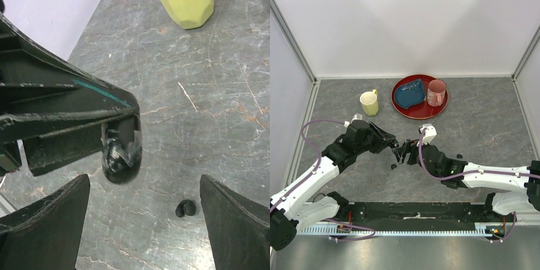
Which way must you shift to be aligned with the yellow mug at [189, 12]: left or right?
The answer is right.
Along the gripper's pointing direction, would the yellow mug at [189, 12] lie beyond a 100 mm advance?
Yes
